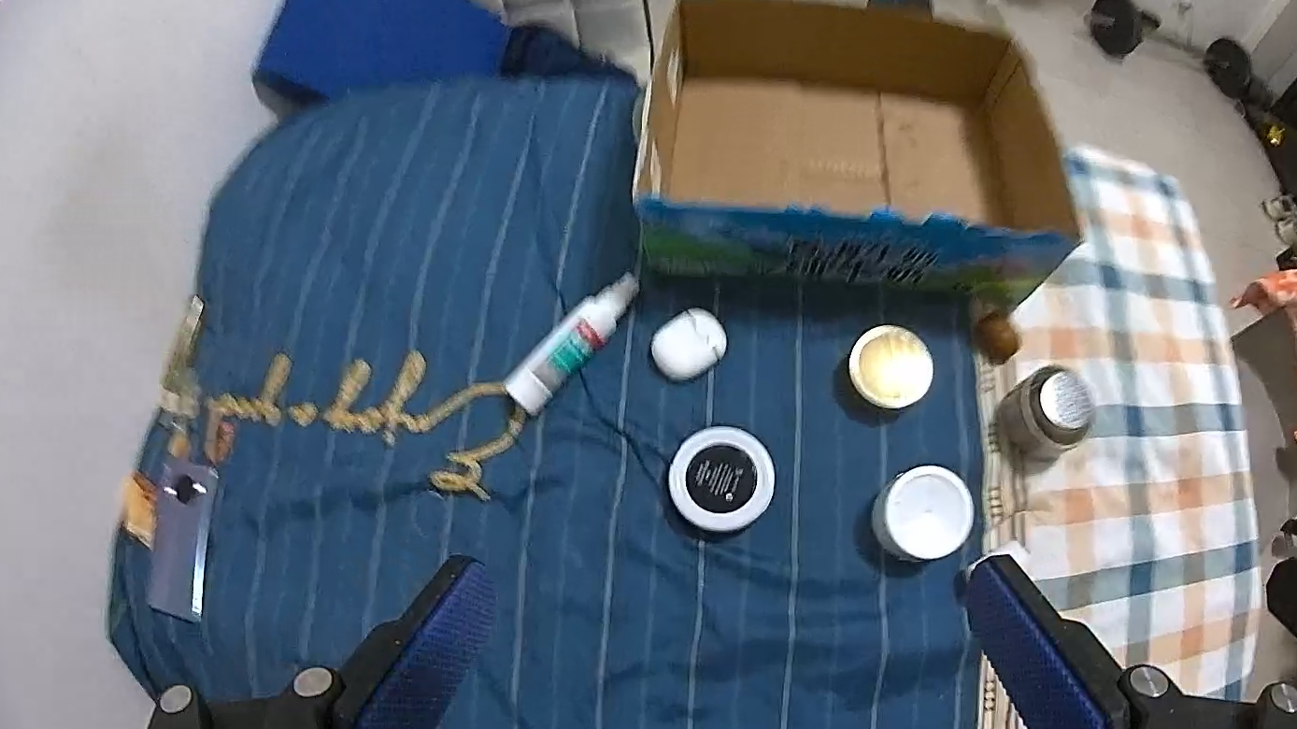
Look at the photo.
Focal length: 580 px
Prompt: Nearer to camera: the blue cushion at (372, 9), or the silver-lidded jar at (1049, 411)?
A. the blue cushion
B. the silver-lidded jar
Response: B.

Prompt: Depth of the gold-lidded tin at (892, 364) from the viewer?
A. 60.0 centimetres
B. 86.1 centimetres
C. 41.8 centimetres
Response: C.

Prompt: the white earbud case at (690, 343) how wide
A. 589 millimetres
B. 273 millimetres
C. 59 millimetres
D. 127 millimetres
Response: C.

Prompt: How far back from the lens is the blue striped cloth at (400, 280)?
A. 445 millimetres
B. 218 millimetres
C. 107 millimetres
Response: A.

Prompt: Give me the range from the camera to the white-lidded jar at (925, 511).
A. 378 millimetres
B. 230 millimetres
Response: A.

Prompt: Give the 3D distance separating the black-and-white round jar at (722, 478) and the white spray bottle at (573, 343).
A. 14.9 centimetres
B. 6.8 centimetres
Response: A.

